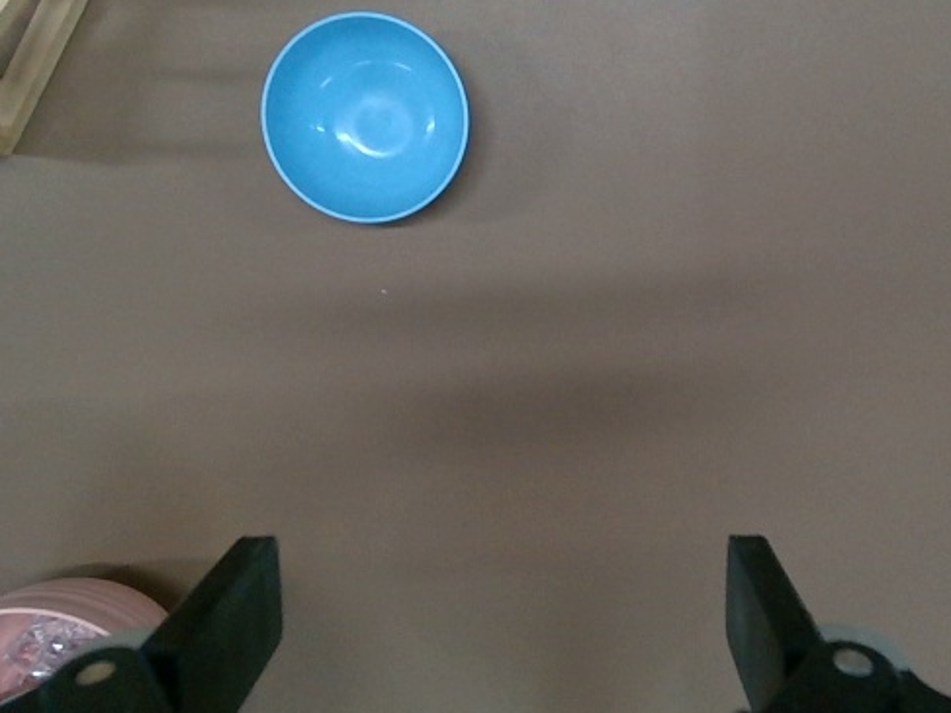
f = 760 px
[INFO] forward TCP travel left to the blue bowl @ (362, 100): 383 mm
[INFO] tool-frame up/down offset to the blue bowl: 145 mm up
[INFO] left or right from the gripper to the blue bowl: Left
